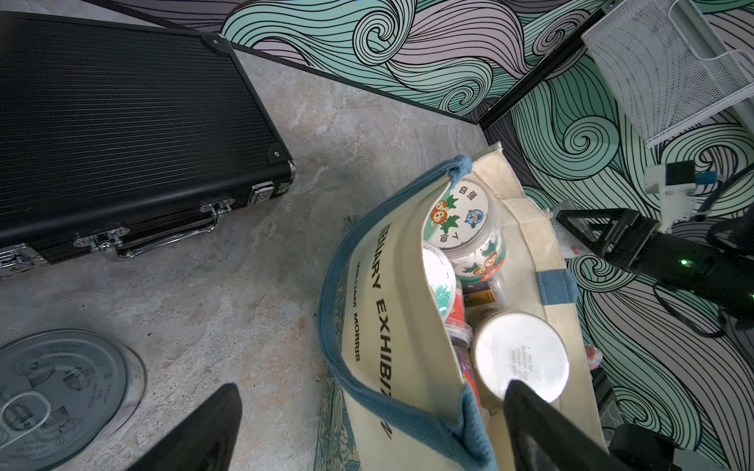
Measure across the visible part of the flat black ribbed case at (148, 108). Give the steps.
Physical span ≈ 23.5 cm
Edges: (148, 28), (148, 251)
Span in pixels = 251 - 28 = 223 px
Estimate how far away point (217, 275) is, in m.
0.298
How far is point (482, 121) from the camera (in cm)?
85.2
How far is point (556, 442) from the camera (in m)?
0.069
